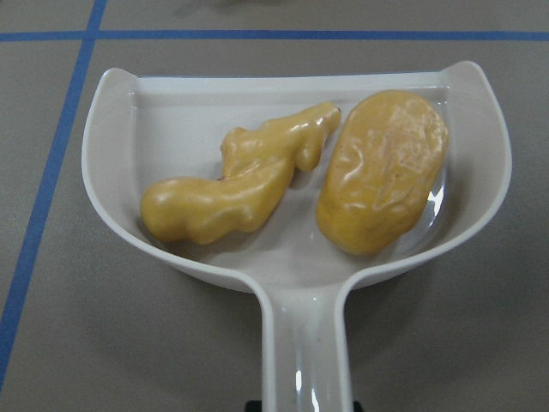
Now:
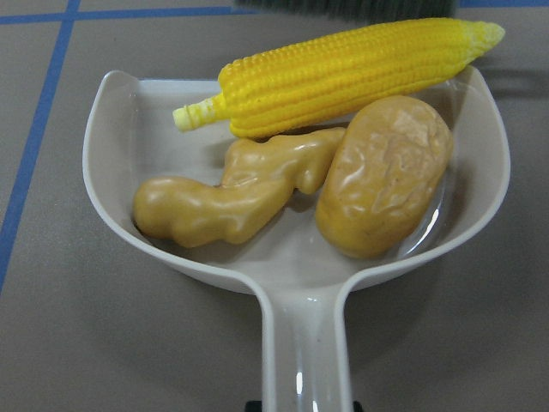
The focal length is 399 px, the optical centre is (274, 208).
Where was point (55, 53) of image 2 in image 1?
[75, 73]
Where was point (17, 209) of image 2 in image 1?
[34, 240]
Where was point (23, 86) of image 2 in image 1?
[42, 107]
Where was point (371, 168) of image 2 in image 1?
moved
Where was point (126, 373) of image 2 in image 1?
out of view
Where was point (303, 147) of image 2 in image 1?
moved
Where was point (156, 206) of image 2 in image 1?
moved
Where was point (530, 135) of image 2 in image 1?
out of view
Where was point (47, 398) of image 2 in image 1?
out of view
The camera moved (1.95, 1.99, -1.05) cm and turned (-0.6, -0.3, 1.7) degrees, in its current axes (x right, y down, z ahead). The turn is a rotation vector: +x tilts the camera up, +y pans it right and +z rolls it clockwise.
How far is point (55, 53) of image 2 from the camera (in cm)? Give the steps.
Match in image 1: (75, 73)
Lens distortion: small
Without the rotation = (75, 73) rotated by (0.6, 0.3, -1.7) degrees = (73, 75)
Disparity in y = 75 - 53 = 22 px
Pixels from centre = 75 - 208 = -133 px
Depth = (focal length · move down - pixels from centre · move ahead) / disparity = (399 · 1.99 - (-133) · (-1.05)) / 22 = (794.01 - 139.65) / 22 = 654.36 / 22 = 29.7 cm
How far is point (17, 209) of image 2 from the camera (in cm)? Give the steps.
Match in image 1: (34, 240)
Lens distortion: small
Without the rotation = (34, 240) rotated by (0.6, 0.3, -1.7) degrees = (38, 243)
Disparity in y = 243 - 209 = 34 px
Pixels from centre = 243 - 208 = 35 px
Depth = (focal length · move down - pixels from centre · move ahead) / disparity = (399 · 1.99 - 35 · (-1.05)) / 34 = (794.01 - (-36.75)) / 34 = 830.76 / 34 = 24.4 cm
